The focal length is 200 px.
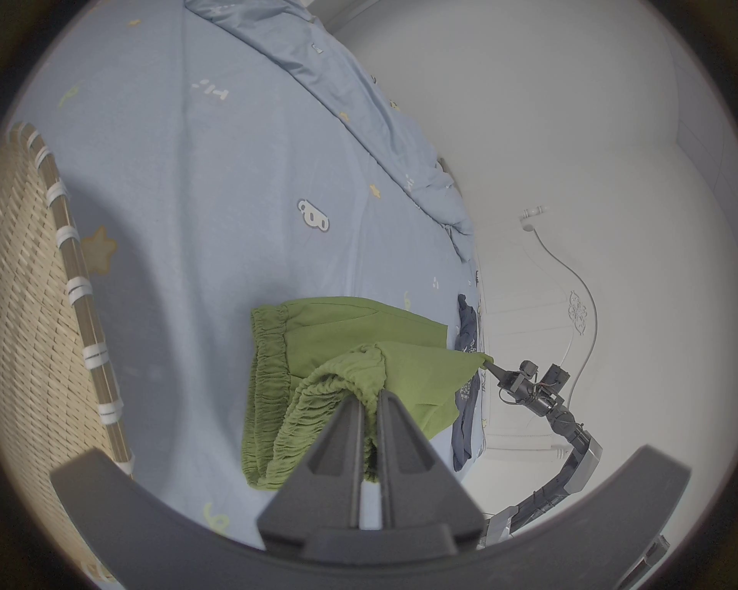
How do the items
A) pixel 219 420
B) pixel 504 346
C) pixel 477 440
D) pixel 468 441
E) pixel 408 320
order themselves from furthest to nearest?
1. pixel 504 346
2. pixel 477 440
3. pixel 468 441
4. pixel 408 320
5. pixel 219 420

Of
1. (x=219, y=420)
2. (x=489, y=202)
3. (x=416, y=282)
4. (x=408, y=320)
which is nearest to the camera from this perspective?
(x=219, y=420)

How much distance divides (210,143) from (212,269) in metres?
0.142

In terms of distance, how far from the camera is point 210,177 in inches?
5.68

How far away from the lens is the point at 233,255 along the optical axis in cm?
16.1

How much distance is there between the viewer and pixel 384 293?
34.2cm

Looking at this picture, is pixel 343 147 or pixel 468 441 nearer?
pixel 343 147

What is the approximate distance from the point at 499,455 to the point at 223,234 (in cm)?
131.4

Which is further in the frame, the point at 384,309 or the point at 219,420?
the point at 384,309

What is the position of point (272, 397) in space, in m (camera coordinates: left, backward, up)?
(0.081, -0.146, -0.086)

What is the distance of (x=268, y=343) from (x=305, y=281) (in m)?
0.087

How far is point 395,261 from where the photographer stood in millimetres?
393

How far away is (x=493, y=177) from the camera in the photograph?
133.9 cm

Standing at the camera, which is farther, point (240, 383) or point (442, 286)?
point (442, 286)

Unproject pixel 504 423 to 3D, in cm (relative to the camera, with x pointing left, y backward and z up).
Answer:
(-69.2, -77.8, -66.0)

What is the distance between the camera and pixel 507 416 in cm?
78.3

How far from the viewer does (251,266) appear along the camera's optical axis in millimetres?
173

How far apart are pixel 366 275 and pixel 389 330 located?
97mm

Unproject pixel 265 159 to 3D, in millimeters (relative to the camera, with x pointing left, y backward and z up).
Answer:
(126, -195, 165)

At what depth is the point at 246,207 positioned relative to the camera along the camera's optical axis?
17.4 cm

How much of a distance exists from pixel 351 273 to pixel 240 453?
250 mm

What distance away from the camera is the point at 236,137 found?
6.52 inches

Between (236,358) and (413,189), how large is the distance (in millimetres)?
564
